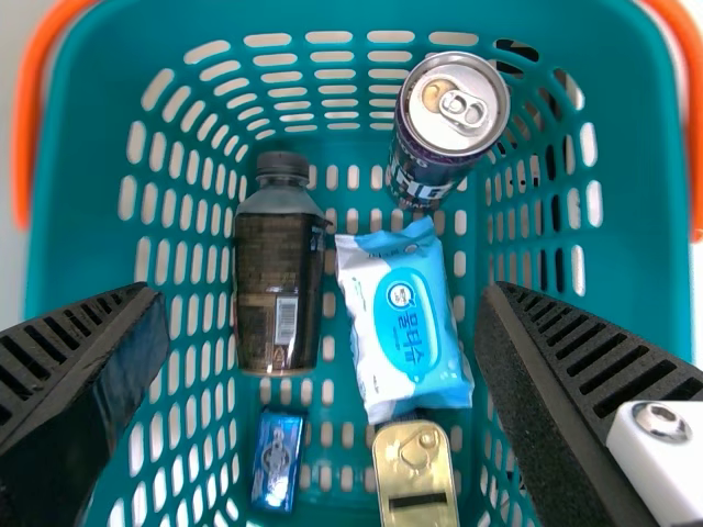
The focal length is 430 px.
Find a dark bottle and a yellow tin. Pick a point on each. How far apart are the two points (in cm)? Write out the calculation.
Dark bottle: at (275, 275), depth: about 30.1 cm
Yellow tin: at (416, 471), depth: about 31.0 cm
Gap across the image: about 17.6 cm
Depth gap = 31.0 - 30.1 = 0.9 cm
Total distance = sqrt(gap across the image^2 + depth gap^2) = sqrt(17.6^2 + 0.9^2) = 17.6 cm
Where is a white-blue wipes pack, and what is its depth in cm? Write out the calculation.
Pixel: (408, 324)
Edges: (383, 230), (418, 407)
Span in the image = sqrt((418 - 383)^2 + (407 - 230)^2) = 180 px
Real span: about 14.0 cm
Distance = focal length * real span / span in the image = 430 * 14.0 / 180 = 33.4 cm
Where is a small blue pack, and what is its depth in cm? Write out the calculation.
Pixel: (277, 460)
Edges: (253, 459), (298, 464)
Span in the image = sqrt((298 - 253)^2 + (464 - 459)^2) = 45 px
Real span: about 3.6 cm
Distance = focal length * real span / span in the image = 430 * 3.6 / 45 = 34.4 cm
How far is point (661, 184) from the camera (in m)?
0.164
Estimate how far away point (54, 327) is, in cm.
9.2
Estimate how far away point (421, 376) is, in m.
0.310
